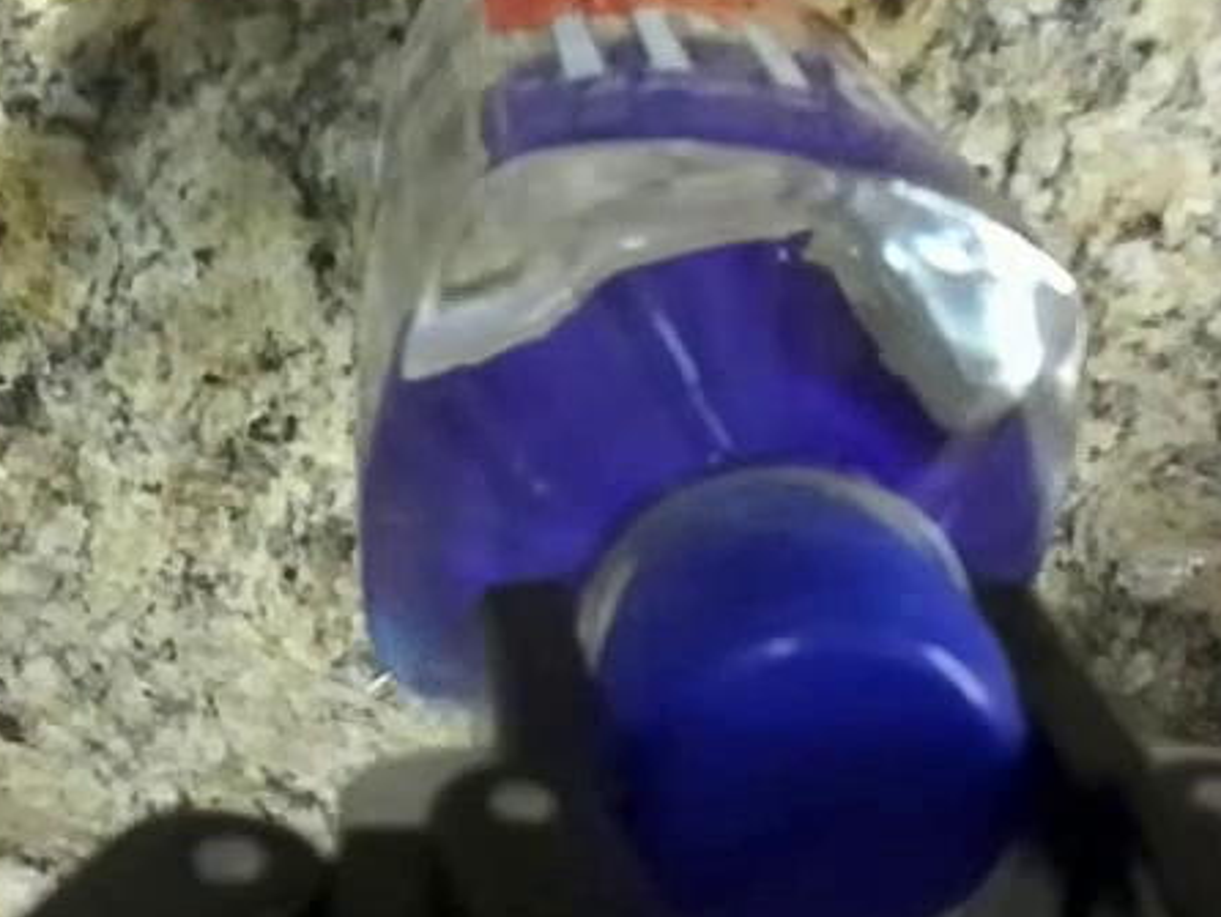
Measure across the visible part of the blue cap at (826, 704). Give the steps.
Physical span ≈ 2.8 cm
Endpoints: (618, 754), (1007, 661)
Span in pixels = √((1007 - 618)² + (754 - 661)²) = 400 px
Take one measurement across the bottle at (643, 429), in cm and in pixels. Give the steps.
Physical span ≈ 6.4 cm
Endpoints: (363, 395), (1062, 482)
Span in pixels = √((1062 - 363)² + (482 - 395)²) = 704 px
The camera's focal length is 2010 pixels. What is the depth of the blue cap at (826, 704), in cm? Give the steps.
Depth = focal length · physical span / span in pixels = 2010 · 2.8 / 400 = 14.1 cm
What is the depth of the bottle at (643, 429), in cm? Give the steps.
Depth = focal length · physical span / span in pixels = 2010 · 6.4 / 704 = 18.3 cm
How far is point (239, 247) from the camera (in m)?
0.347
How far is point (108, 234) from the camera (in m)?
0.345
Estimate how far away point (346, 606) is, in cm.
37.9
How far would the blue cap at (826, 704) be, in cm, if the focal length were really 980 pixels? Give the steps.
Depth = focal length · physical span / span in pixels = 980 · 2.8 / 400 = 6.9 cm
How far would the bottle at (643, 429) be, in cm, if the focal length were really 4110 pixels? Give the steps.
Depth = focal length · physical span / span in pixels = 4110 · 6.4 / 704 = 37.4 cm
